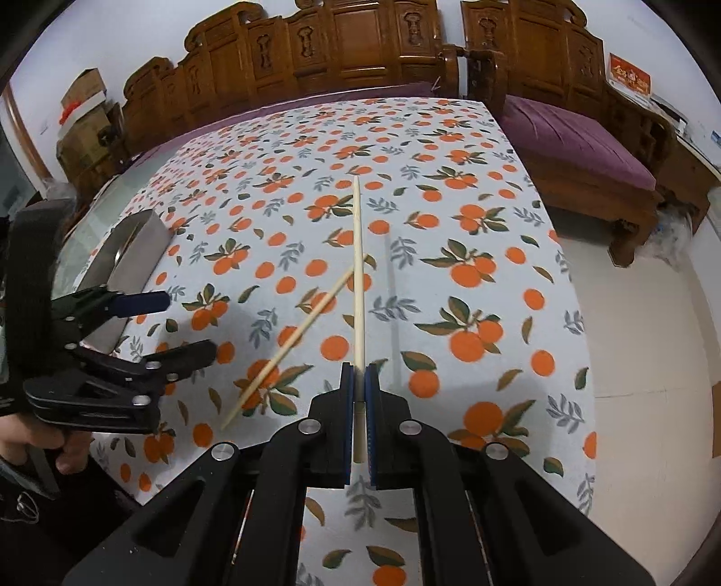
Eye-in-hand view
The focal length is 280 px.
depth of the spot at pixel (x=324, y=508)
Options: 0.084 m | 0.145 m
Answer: 0.145 m
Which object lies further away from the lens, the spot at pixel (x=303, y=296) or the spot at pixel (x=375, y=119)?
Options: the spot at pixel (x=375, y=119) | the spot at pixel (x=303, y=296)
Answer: the spot at pixel (x=375, y=119)
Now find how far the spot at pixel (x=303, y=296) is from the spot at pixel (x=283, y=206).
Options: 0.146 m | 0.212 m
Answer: 0.146 m
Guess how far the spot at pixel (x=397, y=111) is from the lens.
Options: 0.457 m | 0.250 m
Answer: 0.457 m
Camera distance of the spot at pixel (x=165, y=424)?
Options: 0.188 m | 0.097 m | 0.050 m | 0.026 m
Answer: 0.188 m
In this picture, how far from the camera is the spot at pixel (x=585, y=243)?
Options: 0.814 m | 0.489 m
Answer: 0.814 m
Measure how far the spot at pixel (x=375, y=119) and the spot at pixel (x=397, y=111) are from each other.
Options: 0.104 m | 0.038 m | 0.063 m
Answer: 0.063 m
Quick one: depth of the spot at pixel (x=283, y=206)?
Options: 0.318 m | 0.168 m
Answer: 0.318 m
